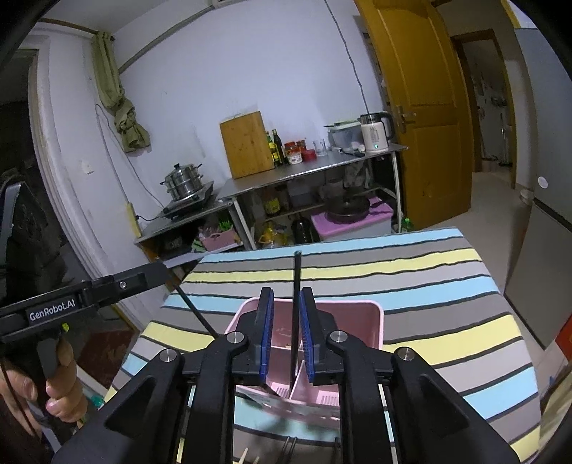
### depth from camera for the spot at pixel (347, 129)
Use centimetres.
127.8 centimetres.

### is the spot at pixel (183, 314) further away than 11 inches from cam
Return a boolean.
True

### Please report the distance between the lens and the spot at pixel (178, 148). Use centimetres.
143.1 centimetres.

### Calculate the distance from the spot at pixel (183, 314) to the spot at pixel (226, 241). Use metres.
0.889 metres.

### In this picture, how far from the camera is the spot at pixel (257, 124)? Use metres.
1.373 metres.

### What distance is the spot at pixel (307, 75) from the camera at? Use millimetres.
1267 millimetres.

